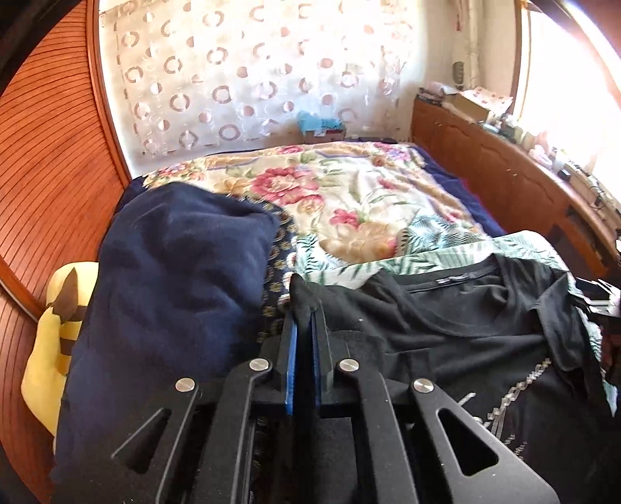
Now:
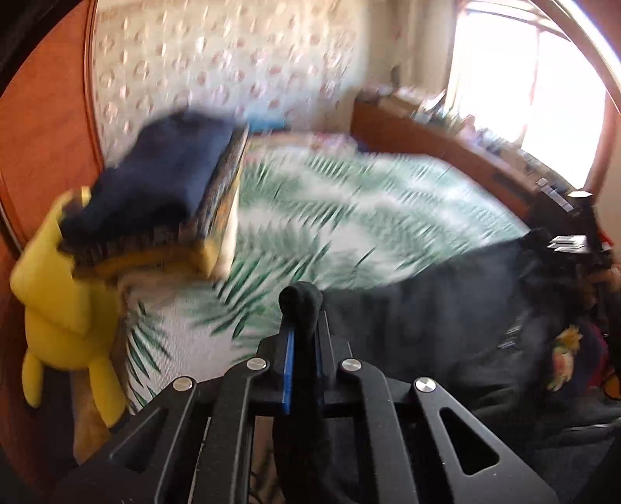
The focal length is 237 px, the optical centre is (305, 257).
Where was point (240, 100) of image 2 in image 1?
[289, 96]
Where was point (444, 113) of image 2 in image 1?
[513, 125]
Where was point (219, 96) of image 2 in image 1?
[264, 90]
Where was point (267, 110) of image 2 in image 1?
[320, 107]
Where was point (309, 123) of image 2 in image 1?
[367, 122]
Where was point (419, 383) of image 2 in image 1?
on the gripper
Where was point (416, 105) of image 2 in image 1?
[484, 111]
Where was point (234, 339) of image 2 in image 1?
out of view
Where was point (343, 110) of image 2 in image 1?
[404, 110]
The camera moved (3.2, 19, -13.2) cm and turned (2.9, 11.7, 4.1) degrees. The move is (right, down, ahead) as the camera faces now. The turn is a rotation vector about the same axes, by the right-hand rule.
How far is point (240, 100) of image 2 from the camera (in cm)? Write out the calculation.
Same point in image 1: (289, 96)
Lens distortion: too large to triangulate
Depth by eye ≈ 151.8 cm
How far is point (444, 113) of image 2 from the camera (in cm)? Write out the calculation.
Same point in image 1: (513, 125)
Lens distortion: too large to triangulate
Depth by eye ≈ 139.8 cm
